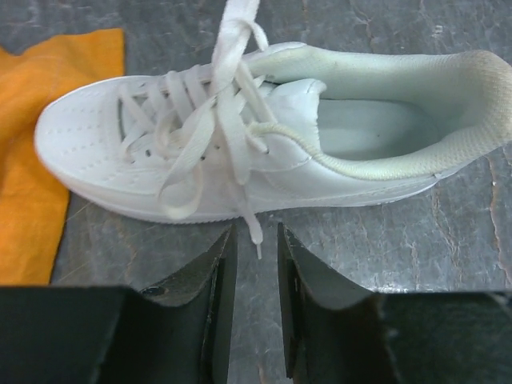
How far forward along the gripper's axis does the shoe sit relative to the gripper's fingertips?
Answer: 3.2 cm
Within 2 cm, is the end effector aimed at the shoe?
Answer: No
